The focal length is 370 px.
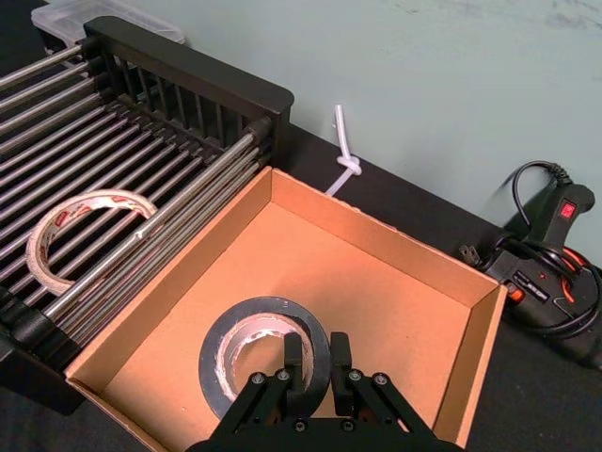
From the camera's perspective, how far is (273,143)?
11.38 inches

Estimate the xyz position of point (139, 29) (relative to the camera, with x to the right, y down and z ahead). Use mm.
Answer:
(-144, -177, 322)

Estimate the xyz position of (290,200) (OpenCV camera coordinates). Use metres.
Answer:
(-0.011, -0.027, 0.313)

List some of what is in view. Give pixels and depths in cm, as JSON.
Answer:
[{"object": "silver tape", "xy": [268, 362], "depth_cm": 24.5}]

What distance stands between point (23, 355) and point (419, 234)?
28.0 centimetres

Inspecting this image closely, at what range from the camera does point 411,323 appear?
271 millimetres

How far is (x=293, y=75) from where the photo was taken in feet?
1.197

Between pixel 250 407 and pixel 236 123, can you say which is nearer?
pixel 250 407

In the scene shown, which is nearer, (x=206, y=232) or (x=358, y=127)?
(x=206, y=232)

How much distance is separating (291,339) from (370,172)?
0.230 metres

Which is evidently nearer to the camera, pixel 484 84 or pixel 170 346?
pixel 170 346

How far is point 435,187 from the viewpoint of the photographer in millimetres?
355

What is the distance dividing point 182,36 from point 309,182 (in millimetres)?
228

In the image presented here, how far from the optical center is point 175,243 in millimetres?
240

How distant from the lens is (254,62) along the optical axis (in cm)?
38.3

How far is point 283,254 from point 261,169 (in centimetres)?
7.1

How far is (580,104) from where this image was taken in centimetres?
24.9

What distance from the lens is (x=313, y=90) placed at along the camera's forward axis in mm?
363
